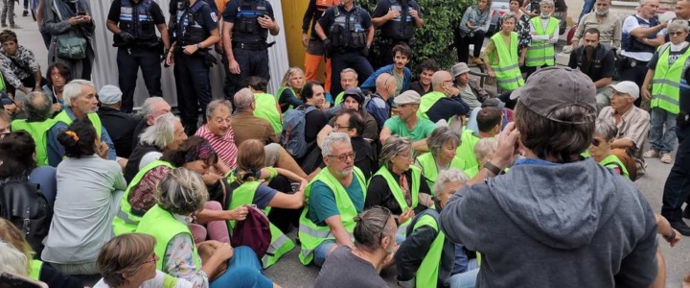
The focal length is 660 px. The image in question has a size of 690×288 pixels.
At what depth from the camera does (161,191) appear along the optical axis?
3730 millimetres

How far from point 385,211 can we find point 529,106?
213 cm

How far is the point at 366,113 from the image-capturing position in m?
6.55

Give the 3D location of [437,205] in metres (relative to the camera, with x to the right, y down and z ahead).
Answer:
(0.64, 0.43, 4.59)

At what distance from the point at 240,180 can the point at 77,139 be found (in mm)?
1150

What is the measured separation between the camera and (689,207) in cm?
625

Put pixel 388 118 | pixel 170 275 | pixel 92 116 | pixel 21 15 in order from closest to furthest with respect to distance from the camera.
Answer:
pixel 170 275, pixel 92 116, pixel 388 118, pixel 21 15

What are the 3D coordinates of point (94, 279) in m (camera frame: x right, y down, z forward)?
(-1.76, 0.95, 4.66)

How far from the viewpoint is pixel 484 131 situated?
5969 millimetres

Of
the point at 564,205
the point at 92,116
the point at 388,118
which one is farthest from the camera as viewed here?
the point at 388,118

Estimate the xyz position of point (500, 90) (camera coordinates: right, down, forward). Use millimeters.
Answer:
(2253, -770, 9617)

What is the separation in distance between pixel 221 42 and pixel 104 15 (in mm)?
1374

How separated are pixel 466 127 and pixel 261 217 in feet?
9.89

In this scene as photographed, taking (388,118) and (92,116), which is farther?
(388,118)

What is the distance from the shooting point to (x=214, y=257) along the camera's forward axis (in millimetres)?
4031

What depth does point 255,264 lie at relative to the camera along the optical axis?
425cm

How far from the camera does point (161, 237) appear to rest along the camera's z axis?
3633 mm

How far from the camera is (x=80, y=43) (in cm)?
741

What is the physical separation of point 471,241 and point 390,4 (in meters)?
7.47

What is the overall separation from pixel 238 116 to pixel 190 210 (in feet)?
8.71

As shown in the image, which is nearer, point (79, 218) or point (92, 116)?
point (79, 218)

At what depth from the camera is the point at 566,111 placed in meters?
1.75

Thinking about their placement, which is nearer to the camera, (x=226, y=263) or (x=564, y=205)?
(x=564, y=205)
